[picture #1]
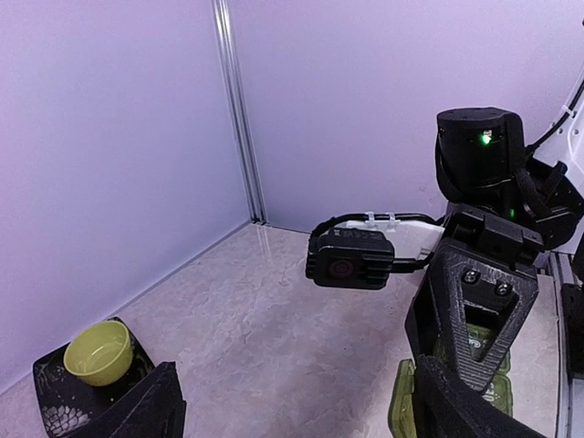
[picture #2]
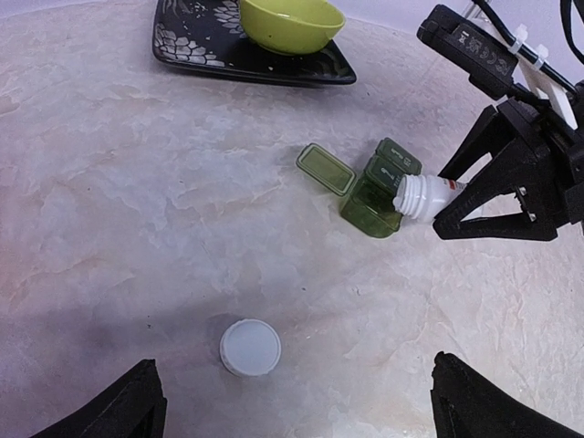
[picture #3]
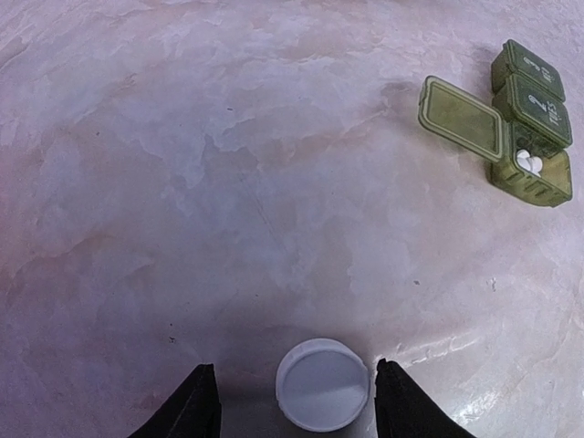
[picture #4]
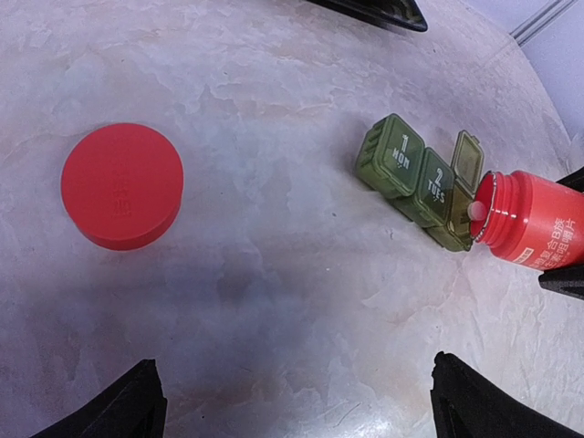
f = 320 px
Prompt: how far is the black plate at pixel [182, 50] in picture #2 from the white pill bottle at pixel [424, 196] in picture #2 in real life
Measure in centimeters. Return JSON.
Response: {"value_cm": 23.4}

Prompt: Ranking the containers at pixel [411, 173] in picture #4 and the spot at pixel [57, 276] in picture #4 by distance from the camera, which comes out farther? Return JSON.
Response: {"value": "containers at pixel [411, 173] in picture #4"}

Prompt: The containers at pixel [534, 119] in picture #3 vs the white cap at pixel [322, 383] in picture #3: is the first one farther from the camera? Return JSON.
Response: {"value": true}

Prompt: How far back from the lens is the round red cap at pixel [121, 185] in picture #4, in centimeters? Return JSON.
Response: {"value_cm": 11.1}

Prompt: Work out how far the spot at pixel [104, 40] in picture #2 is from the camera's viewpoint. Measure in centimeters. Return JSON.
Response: {"value_cm": 24.4}

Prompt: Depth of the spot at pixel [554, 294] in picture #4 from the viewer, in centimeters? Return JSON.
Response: {"value_cm": 24.3}

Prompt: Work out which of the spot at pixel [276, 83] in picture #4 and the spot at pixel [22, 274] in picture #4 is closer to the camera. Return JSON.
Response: {"value": "spot at pixel [22, 274] in picture #4"}

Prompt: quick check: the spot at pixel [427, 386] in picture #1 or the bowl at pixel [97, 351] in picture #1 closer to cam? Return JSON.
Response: {"value": "spot at pixel [427, 386] in picture #1"}

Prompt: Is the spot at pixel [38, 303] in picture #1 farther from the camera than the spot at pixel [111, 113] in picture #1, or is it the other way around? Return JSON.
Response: {"value": "spot at pixel [111, 113] in picture #1"}

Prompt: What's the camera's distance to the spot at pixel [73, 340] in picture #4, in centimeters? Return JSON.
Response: {"value_cm": 10.1}

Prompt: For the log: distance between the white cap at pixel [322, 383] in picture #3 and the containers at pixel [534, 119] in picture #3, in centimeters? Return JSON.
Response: {"value_cm": 14.0}

